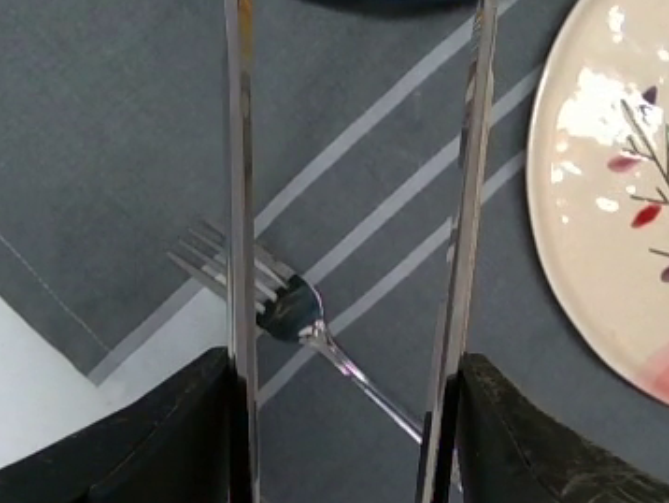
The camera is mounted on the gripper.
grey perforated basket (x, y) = not in frame
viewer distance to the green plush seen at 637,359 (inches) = not visible
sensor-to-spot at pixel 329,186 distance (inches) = 11.2
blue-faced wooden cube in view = no
